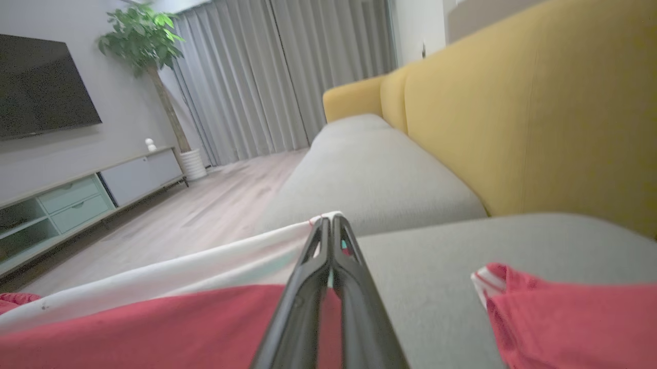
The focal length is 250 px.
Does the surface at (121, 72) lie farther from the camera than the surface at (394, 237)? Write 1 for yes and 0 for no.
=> 1
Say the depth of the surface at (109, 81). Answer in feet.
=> 8.1
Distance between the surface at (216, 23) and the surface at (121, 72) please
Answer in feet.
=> 4.3
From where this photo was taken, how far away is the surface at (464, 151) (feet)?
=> 2.1
